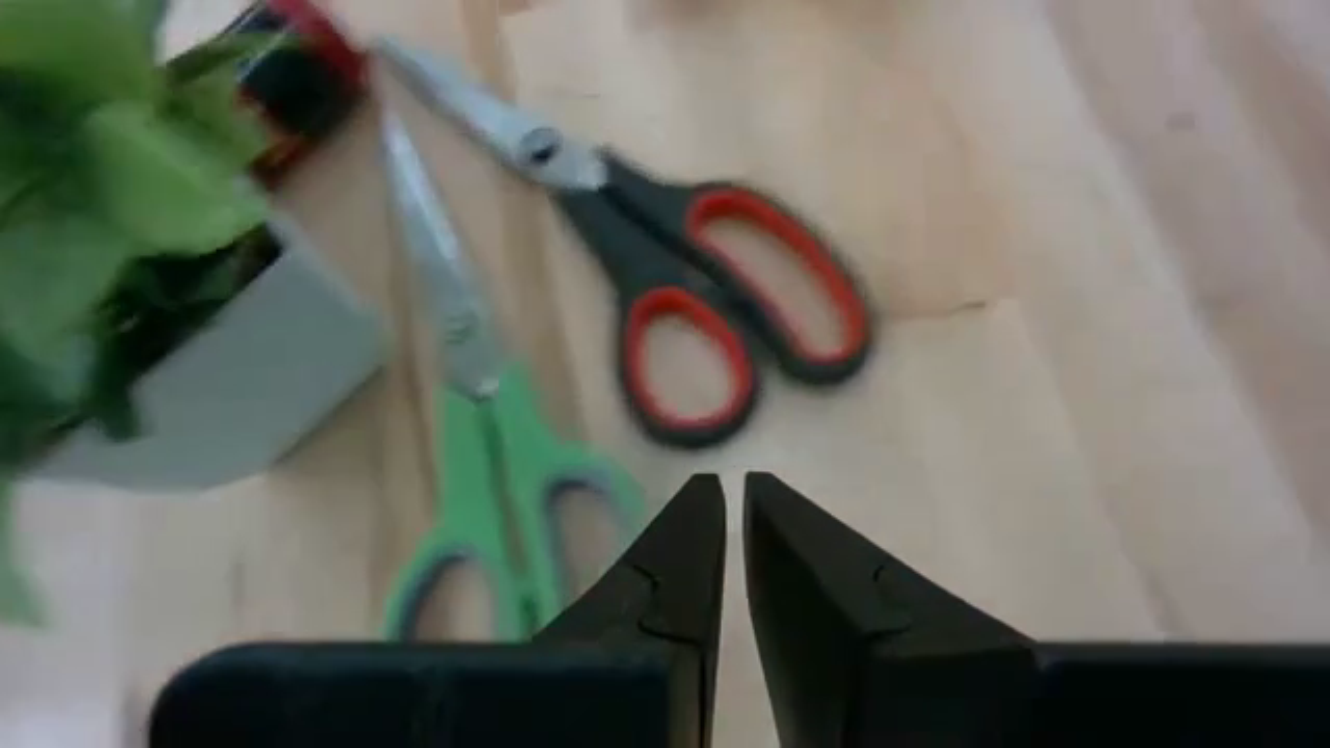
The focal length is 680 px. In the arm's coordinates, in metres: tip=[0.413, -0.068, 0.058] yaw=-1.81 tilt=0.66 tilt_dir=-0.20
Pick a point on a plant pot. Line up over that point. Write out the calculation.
Plant pot: at (229, 385)
Where the gripper would land: (719, 537)
Offset right in the picture: about -0.107 m
Offset up in the picture: about 0.029 m
Picture right, in the arm's axes = (cos(yaw), sin(yaw)) = (cos(-1.81), sin(-1.81)) = (-0.237, -0.972)
Picture up, in the arm's axes = (-sin(yaw), cos(yaw)) = (0.972, -0.237)
Move = offset right * picture right + offset up * picture up = -0.107 * (-0.237, -0.972) + 0.029 * (0.972, -0.237) = (0.054, 0.097) m
New position = tip + move = (0.413, -0.068) + (0.054, 0.097) = (0.467, 0.029) m
Distance to move = sqrt(0.054^2 + 0.097^2) = 0.111 m
Lined up before the move (within 0.02 m)? 0.111 >= 0.02, so no
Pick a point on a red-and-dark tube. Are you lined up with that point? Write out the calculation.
Red-and-dark tube: at (302, 61)
Where the gripper would land: (719, 537)
Offset right in the picture: about -0.120 m
Offset up in the picture: about 0.135 m
Picture right, in the arm's axes = (cos(yaw), sin(yaw)) = (cos(-1.81), sin(-1.81)) = (-0.237, -0.972)
Picture up, in the arm's axes = (-sin(yaw), cos(yaw)) = (0.972, -0.237)
Move = offset right * picture right + offset up * picture up = -0.120 * (-0.237, -0.972) + 0.135 * (0.972, -0.237) = (0.160, 0.085) m
New position = tip + move = (0.413, -0.068) + (0.160, 0.085) = (0.573, 0.017) m
Distance to move = sqrt(0.160^2 + 0.085^2) = 0.181 m
Lined up (within 0.02 m)? 0.181 >= 0.02, so no
